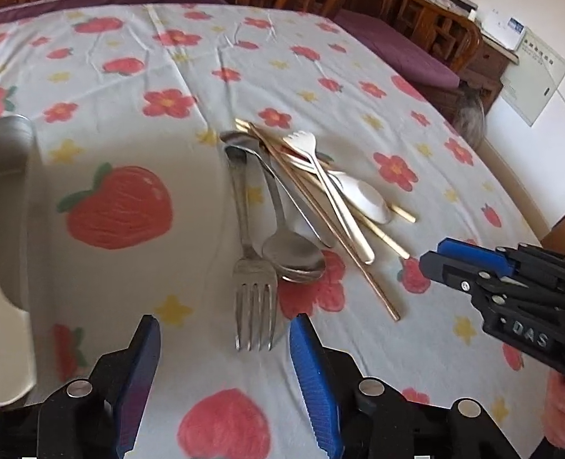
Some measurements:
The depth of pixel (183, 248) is 21.7 centimetres.
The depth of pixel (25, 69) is 29.2 centimetres.
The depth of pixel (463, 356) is 23.2 centimetres.
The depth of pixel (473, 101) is 146.4 centimetres.
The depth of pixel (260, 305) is 20.3 centimetres.
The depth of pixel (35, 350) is 10.6 centimetres.
